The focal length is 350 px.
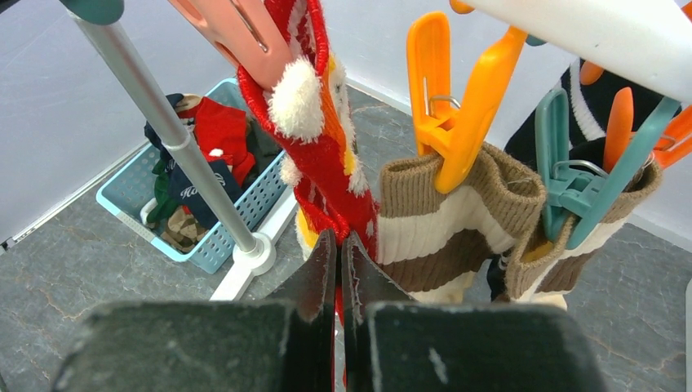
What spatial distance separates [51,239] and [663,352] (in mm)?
880

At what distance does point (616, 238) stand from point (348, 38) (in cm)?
54.0

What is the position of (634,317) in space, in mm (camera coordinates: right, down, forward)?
(351, 145, 423)

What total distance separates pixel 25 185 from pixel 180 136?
21.55 inches

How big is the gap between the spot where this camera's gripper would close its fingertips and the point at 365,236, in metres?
0.012

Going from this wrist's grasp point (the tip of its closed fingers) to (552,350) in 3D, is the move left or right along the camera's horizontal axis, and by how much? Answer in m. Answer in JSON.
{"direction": "right", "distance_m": 0.020}

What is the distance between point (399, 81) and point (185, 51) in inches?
17.56

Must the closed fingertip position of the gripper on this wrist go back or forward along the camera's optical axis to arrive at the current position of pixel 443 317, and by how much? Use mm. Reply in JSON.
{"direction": "back", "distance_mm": 116}

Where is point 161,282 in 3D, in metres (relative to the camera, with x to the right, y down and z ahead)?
(-0.269, 0.125, 0.518)

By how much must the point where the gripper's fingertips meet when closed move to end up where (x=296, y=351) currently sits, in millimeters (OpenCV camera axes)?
(-4, 1, -109)

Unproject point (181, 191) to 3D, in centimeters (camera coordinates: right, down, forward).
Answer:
(-23.7, -0.8, 51.2)

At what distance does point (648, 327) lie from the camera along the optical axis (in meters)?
0.415

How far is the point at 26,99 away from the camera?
568mm

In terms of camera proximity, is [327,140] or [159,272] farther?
[159,272]

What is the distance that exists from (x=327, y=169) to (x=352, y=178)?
0.013 meters

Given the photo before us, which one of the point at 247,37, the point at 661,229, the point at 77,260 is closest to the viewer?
the point at 247,37

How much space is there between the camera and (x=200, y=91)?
798 mm

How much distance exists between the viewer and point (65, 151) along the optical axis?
0.652m

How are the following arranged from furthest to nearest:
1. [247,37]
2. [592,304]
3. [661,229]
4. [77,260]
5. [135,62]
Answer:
[77,260], [661,229], [592,304], [135,62], [247,37]

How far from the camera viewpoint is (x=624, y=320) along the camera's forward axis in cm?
42.2

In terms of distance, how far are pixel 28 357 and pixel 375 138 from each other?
1.972 ft

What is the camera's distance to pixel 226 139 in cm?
54.5

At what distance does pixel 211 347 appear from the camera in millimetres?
31

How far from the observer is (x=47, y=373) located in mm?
465

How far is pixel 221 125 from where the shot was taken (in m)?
0.561

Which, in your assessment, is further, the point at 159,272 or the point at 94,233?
the point at 94,233

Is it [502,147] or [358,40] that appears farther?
[358,40]
